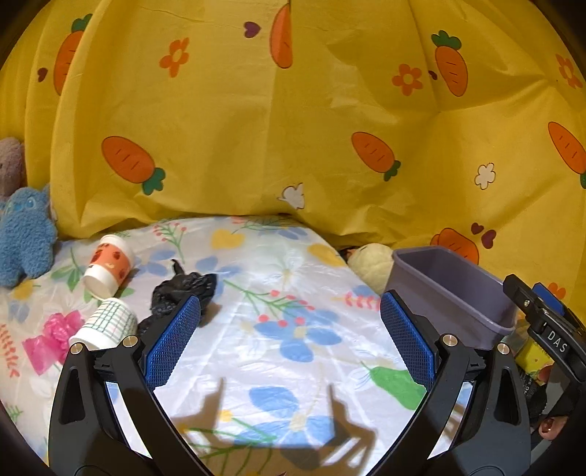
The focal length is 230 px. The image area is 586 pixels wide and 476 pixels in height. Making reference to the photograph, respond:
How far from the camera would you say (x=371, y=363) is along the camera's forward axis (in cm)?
21.9

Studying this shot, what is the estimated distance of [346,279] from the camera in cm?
35.7

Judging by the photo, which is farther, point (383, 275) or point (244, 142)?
point (383, 275)

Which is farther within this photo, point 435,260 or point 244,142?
point 435,260

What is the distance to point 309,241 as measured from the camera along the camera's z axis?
43.8 centimetres

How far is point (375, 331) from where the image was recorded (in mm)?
264

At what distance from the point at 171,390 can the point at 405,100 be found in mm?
690

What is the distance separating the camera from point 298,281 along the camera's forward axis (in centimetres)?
33.8

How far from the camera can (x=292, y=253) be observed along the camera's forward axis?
38.7cm

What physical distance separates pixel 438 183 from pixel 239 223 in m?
0.520

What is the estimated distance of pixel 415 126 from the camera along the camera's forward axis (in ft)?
1.556

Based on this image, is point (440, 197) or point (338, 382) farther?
point (440, 197)

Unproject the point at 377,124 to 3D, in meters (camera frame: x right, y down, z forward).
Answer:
(0.211, -0.265, 0.466)

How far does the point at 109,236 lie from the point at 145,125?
9.04 inches

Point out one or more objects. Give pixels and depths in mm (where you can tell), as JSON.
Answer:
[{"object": "pink wrapper", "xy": [48, 339]}, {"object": "checked paper cup", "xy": [106, 324]}, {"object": "orange-patterned paper cup", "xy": [108, 266], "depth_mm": 228}, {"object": "crumpled black bag", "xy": [183, 293]}, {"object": "floral sheet", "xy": [293, 293], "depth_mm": 315}]

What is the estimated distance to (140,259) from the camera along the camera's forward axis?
325mm

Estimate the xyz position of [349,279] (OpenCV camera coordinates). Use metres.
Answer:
(0.100, 0.077, 0.359)

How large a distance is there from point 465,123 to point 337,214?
0.438 metres
